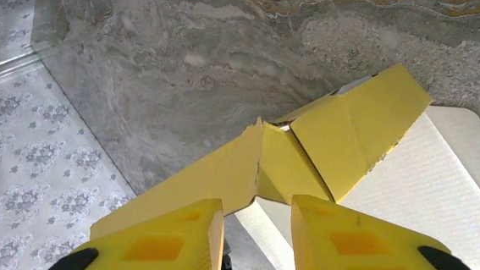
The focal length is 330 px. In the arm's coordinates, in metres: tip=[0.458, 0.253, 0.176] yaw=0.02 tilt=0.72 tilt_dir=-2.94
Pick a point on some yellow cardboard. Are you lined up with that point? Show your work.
Yellow cardboard: pixel (339, 135)
Spot straight below the gripper: (282, 187)
Error right in the image: about -0.001 m
Error up in the image: about -0.007 m (measured in the arm's xy plane; from this camera angle, the point appears above the landing spot)
Image right, in the arm's axes = (cos(yaw), sin(yaw)) = (cos(0.02), sin(0.02)) = (1.000, 0.020)
Image up, in the arm's axes = (-sin(yaw), cos(yaw)) = (-0.020, 1.000)
Move = error right * image right + error up * image up = -0.001 * (1.000, 0.020) + (-0.007) * (-0.020, 1.000) = (-0.001, -0.007) m
Goal = tip + move = (0.458, 0.253) + (-0.001, -0.007) = (0.457, 0.246) m
Length of the move = sqrt((-0.001)^2 + (-0.007)^2) = 0.007 m
Lined up (within 0.02 m)? 0.007 < 0.02, so yes
